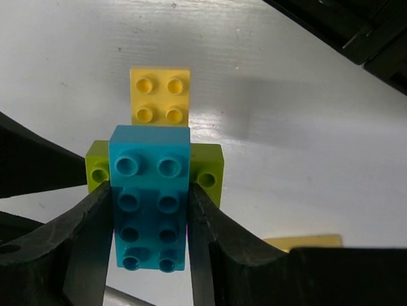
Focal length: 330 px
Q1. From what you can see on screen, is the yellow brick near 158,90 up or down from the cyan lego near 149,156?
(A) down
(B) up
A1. B

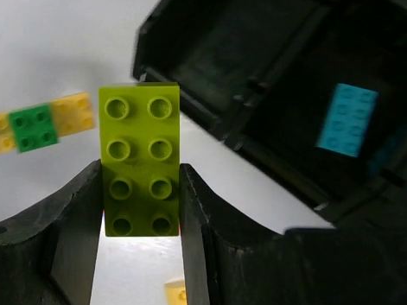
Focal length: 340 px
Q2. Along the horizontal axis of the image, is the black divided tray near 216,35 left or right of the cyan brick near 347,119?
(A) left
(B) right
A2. A

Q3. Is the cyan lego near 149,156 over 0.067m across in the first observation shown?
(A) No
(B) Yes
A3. A

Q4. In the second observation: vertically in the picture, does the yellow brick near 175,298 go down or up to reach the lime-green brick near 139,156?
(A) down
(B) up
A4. B

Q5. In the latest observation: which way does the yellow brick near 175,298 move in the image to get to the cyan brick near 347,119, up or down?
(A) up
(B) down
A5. A

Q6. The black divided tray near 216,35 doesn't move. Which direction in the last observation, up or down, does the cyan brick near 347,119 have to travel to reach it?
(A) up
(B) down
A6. A

